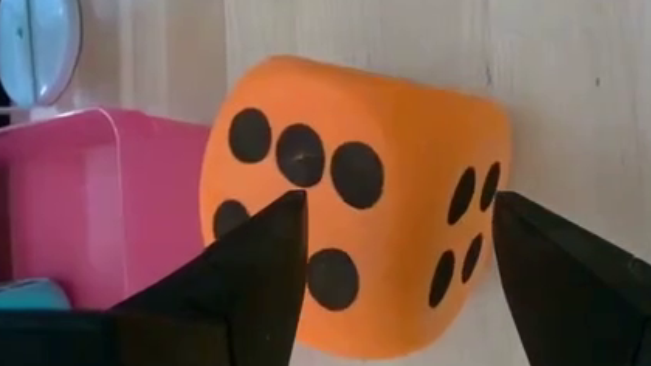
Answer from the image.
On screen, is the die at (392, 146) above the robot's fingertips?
yes
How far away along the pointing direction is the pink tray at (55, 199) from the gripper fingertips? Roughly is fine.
~0.20 m
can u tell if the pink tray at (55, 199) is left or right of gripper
left
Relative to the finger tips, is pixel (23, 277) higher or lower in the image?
lower
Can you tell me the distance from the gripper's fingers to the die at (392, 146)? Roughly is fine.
~0.02 m
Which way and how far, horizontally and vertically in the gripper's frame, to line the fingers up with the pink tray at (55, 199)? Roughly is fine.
left: 0.21 m, down: 0.11 m
